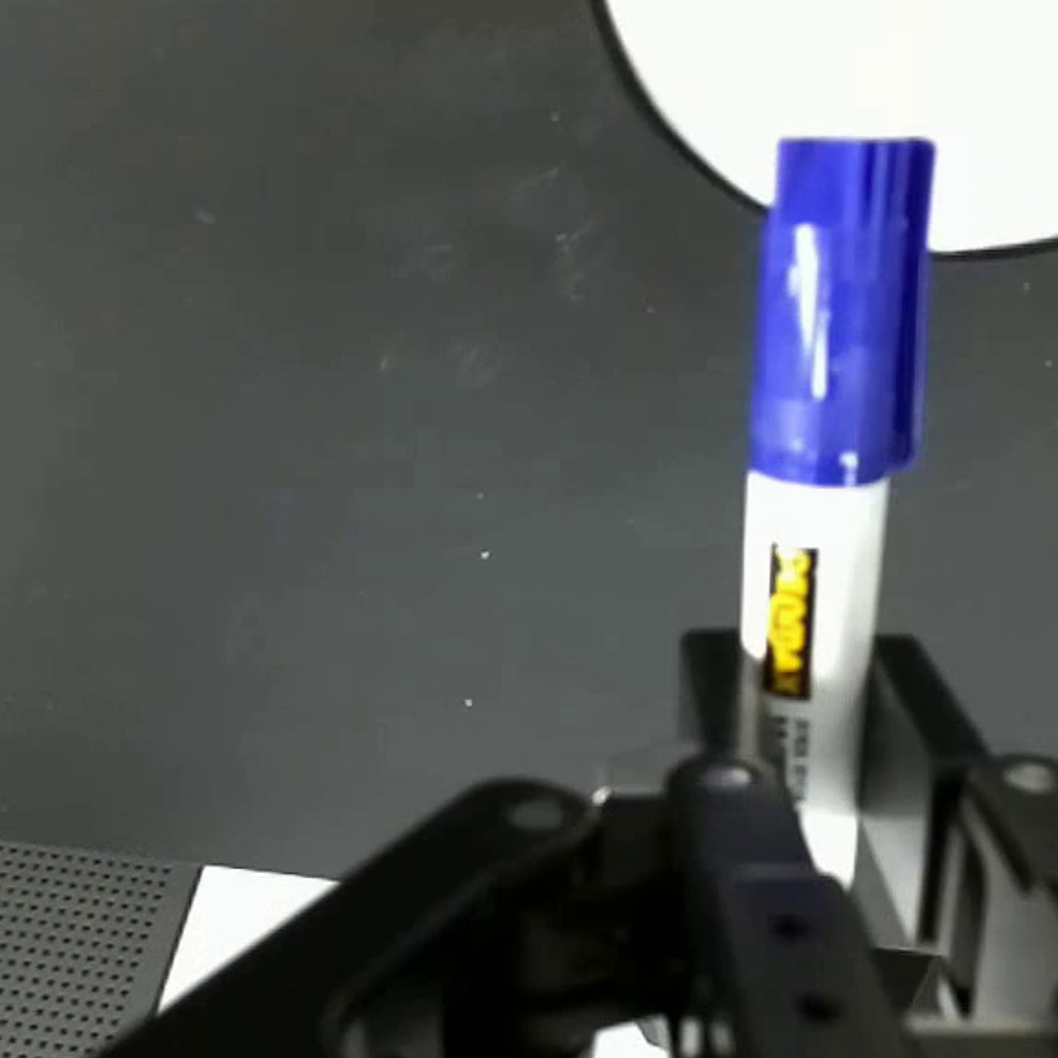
> How long is it, the blue cap near (842, 289)? Tell me briefly.
I make the blue cap near (842, 289) about 1.4 inches.
> Let's figure out how wide the blue cap near (842, 289) is. Tell me briefly.
Around 0.7 inches across.
> If I'm looking through this camera, how far away is the blue cap near (842, 289)? Tell me briefly.
The depth is 5.6 inches.
